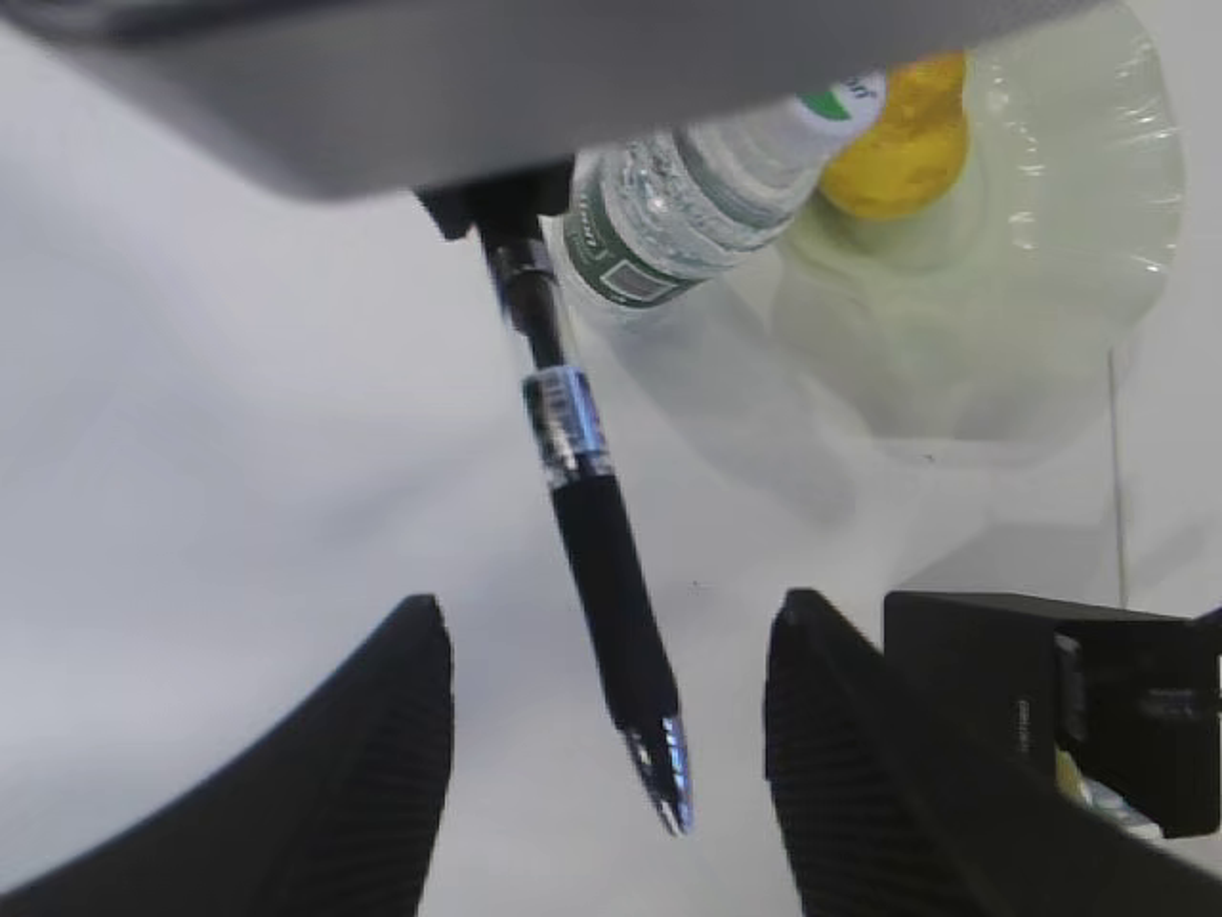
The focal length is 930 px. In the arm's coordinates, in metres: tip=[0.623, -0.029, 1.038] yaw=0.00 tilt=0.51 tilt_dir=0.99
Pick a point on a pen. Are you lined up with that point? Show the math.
Pen: at (592, 514)
Spot straight below the gripper: (401, 484)
Offset right in the image ~ 0.011 m
Offset up in the image ~ 0.009 m, ignoring height (the point only appears below the landing spot because of the viewpoint)
Image right, in the arm's axes = (cos(yaw), sin(yaw)) = (cos(0.00), sin(0.00)) = (1.000, 0.000)
Image up, in the arm's axes = (-sin(yaw), cos(yaw)) = (0.000, 1.000)
Move = offset right * image right + offset up * image up = 0.011 * (1.000, 0.000) + 0.009 * (0.000, 1.000) = (0.011, 0.009) m
New position = tip + move = (0.623, -0.029) + (0.011, 0.009) = (0.634, -0.020) m
Length of the move = sqrt(0.011**2 + 0.009**2) = 0.014 m
Lined up (within 0.02 m)? 0.014 < 0.02, so yes
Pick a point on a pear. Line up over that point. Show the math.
Pear: at (902, 155)
Spot straight below the gripper: (401, 484)
Offset right in the image ~ 0.194 m
Offset up in the image ~ 0.131 m
Image right, in the arm's axes = (cos(yaw), sin(yaw)) = (cos(0.00), sin(0.00)) = (1.000, 0.000)
Image up, in the arm's axes = (-sin(yaw), cos(yaw)) = (0.000, 1.000)
Move = offset right * image right + offset up * image up = 0.194 * (1.000, 0.000) + 0.131 * (0.000, 1.000) = (0.194, 0.131) m
New position = tip + move = (0.623, -0.029) + (0.194, 0.131) = (0.817, 0.102) m
Length of the move = sqrt(0.194**2 + 0.131**2) = 0.234 m
Lined up before moving (within 0.02 m)? 0.234 >= 0.02, so no
